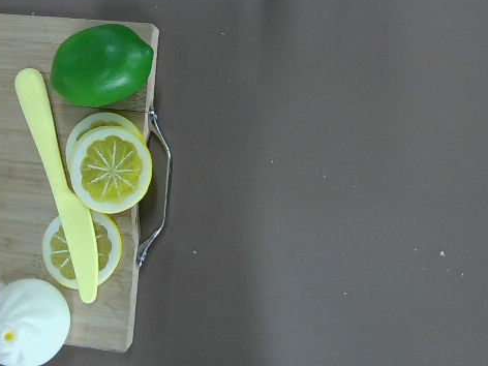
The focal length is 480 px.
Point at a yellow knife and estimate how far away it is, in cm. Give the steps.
Position in the image: (29, 84)
Endpoints: (27, 69), (96, 292)
Size in the image = sqrt((96 - 27)**2 + (292 - 69)**2) = 233 px
Real size ~ 16.8 cm
Distance = focal length * real size / size in the image = 480 * 16.8 / 233 = 34.6 cm
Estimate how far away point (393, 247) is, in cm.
34.3
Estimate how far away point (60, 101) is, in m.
0.351
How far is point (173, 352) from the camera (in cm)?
35.6
